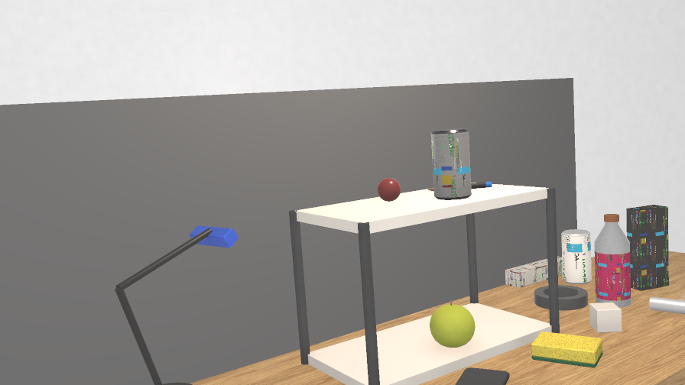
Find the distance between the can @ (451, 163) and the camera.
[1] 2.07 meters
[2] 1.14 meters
[2] 1.14 meters
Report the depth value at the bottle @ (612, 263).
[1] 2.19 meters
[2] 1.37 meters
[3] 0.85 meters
[2] 1.37 meters
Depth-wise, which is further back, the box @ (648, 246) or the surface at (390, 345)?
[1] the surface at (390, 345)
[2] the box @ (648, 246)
[2] the box @ (648, 246)
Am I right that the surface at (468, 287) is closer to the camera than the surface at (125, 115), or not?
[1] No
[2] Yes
[1] No
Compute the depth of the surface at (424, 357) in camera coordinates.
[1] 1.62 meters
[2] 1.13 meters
[2] 1.13 meters
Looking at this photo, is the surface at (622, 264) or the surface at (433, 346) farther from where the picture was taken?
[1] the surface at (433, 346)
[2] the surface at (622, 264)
[2] the surface at (622, 264)
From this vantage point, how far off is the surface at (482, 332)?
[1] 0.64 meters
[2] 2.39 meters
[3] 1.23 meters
[3] 1.23 meters
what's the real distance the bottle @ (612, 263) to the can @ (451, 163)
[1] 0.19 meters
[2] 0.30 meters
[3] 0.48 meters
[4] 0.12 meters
[3] 0.48 meters
